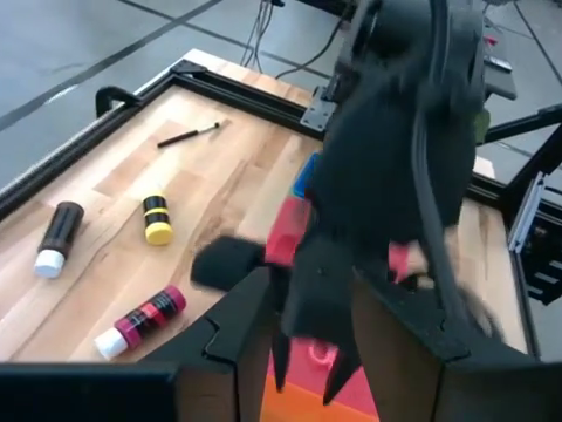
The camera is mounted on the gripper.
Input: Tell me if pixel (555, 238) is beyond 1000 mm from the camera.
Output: No
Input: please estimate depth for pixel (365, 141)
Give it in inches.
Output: Along the camera's viewing axis, pixel (365, 141) is 6.0 in out.
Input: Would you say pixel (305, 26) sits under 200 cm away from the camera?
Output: No
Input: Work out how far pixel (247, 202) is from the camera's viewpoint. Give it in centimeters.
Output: The distance from the camera to pixel (247, 202) is 61.1 cm.
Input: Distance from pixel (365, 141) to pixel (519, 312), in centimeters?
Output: A straight line from pixel (519, 312) to pixel (365, 141) would be 57.7 cm long.
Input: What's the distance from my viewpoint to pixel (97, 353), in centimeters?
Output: From the viewpoint of this photo, pixel (97, 353) is 40.0 cm away.
